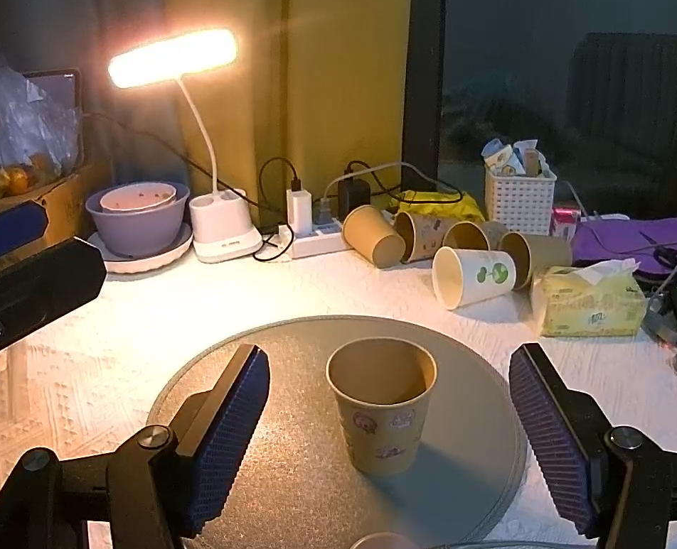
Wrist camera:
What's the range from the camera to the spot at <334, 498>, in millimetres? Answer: 281 mm
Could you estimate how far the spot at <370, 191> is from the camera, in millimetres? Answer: 650 mm
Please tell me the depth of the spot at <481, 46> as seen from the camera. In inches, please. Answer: 26.1 in
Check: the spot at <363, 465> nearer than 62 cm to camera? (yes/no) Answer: Yes
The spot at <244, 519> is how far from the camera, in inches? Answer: 10.4 in
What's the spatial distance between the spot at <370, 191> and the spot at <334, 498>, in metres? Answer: 0.468 m
